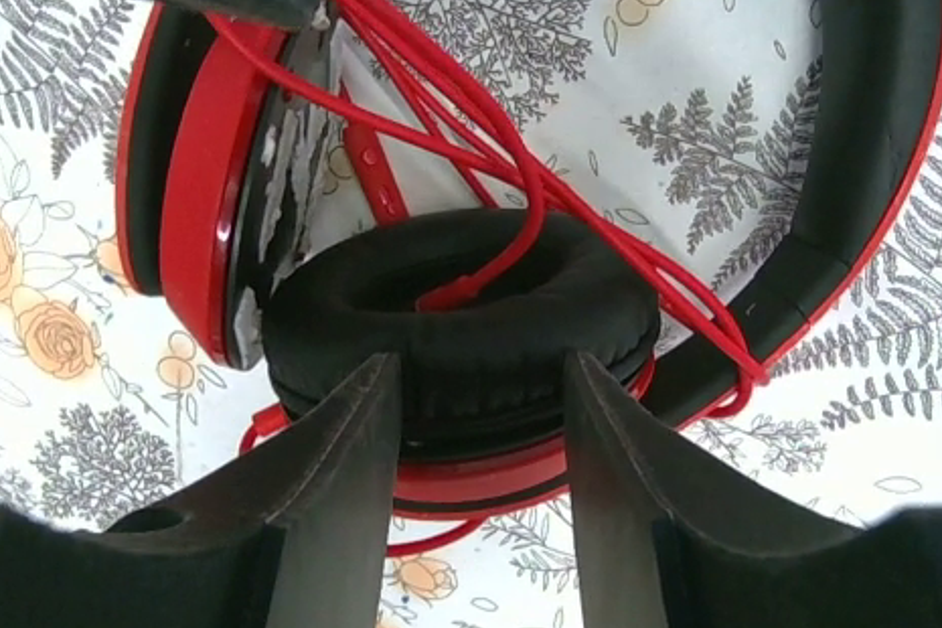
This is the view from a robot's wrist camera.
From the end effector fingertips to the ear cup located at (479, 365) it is 7 mm.
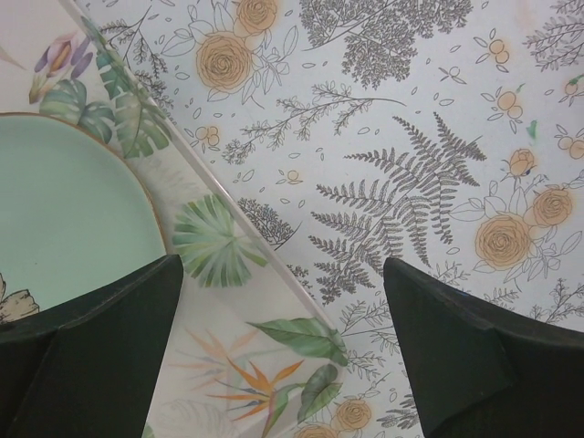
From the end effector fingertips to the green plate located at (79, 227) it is 177 mm.
